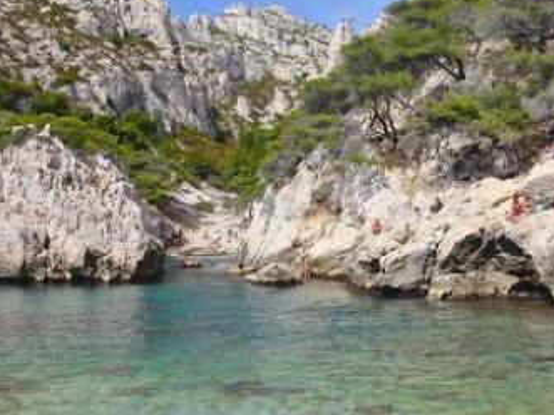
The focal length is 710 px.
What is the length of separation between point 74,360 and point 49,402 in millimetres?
4272

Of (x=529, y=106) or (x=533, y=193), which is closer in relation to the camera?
(x=533, y=193)

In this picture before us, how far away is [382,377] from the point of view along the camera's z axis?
1466 cm

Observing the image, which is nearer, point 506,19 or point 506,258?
point 506,258

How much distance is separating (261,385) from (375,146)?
3155 centimetres

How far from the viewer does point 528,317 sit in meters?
21.4

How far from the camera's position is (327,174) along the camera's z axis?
141 feet

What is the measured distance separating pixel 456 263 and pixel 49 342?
15.5m

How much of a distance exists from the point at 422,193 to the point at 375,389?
26.4m

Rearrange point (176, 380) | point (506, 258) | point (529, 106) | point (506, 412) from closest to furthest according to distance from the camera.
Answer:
point (506, 412) → point (176, 380) → point (506, 258) → point (529, 106)

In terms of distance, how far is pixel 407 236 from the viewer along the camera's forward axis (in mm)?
32296

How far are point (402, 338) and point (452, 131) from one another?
2277cm

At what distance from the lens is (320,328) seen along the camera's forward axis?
21591mm

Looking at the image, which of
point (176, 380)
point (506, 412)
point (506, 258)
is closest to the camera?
point (506, 412)

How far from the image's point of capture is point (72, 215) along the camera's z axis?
41.7m

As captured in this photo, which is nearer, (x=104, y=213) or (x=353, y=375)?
(x=353, y=375)

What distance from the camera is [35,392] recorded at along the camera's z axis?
13975 mm

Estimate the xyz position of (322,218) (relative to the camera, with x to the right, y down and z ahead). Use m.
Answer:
(2.74, 0.64, 42.77)

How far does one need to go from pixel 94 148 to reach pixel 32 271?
13.1 metres

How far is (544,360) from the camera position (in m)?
15.4

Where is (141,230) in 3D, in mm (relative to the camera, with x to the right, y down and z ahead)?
(-8052, 1324, 42326)

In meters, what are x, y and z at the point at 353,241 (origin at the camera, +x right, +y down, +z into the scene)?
(4.12, 1.81, 37.89)

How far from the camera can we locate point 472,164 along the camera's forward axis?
3885 centimetres
